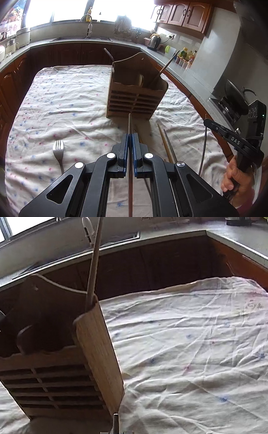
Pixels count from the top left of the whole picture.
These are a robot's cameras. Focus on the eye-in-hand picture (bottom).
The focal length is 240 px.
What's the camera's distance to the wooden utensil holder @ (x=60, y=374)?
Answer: 0.248 m
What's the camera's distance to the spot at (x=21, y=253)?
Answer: 1.787 m
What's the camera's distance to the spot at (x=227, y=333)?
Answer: 0.384 m
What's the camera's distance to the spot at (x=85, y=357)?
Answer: 0.229 m
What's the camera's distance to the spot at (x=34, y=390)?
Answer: 0.274 m
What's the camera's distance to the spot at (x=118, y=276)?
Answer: 1.290 m
